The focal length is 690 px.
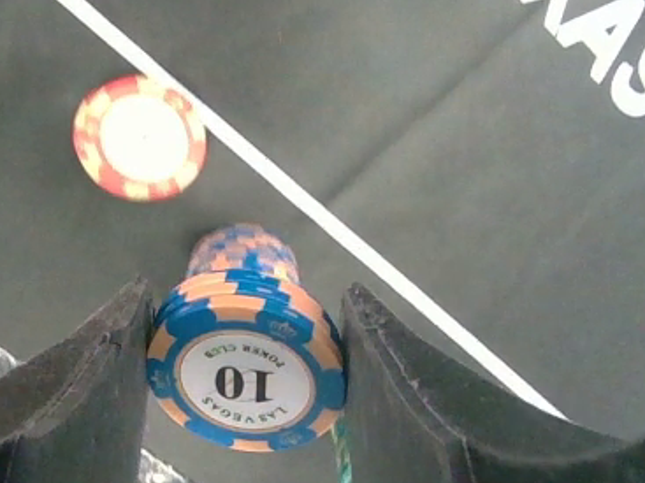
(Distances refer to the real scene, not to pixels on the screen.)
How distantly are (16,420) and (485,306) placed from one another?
0.683 feet

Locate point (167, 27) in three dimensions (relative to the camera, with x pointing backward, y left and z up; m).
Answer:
(-0.210, 0.049, 0.067)

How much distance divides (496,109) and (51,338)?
7.31 inches

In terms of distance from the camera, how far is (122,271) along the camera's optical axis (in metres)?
0.251

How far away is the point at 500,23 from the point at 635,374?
0.148 metres

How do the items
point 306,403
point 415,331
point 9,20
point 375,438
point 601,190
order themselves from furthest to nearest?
point 415,331 → point 601,190 → point 9,20 → point 306,403 → point 375,438

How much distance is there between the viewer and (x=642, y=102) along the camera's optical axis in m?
0.225

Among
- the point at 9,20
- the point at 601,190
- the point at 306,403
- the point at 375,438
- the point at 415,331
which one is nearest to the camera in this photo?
the point at 375,438

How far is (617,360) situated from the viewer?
0.896 feet

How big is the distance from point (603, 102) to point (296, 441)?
151 millimetres

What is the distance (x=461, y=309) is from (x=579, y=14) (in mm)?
109

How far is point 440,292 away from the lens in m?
0.257

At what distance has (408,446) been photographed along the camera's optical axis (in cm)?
8.8

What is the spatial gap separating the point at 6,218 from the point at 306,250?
0.110m

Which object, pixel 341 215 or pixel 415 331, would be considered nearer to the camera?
pixel 341 215

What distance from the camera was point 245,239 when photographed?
0.233 metres

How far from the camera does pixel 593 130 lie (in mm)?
229

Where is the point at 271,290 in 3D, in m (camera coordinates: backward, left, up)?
(-0.130, 0.010, -0.009)

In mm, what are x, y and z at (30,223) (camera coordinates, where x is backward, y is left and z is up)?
(-241, 106, 6)

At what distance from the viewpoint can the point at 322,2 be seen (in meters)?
0.208

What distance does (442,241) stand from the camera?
248mm

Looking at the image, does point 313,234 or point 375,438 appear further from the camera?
point 313,234

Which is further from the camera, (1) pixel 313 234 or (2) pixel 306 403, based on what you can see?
(1) pixel 313 234
